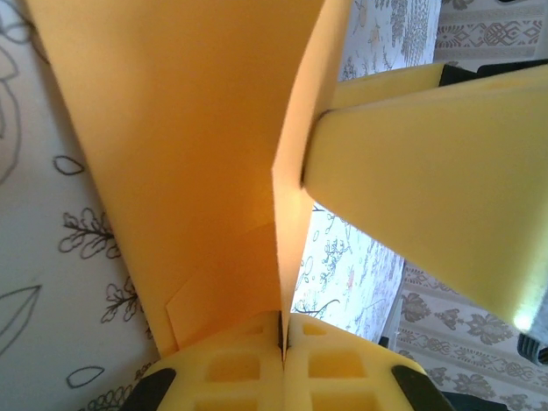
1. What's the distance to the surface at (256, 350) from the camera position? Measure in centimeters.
7.1
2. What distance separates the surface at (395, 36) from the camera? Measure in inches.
9.5
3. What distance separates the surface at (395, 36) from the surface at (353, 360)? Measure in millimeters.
239
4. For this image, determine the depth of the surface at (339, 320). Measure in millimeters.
227
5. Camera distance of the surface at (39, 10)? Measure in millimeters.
44
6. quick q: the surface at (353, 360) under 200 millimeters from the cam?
yep
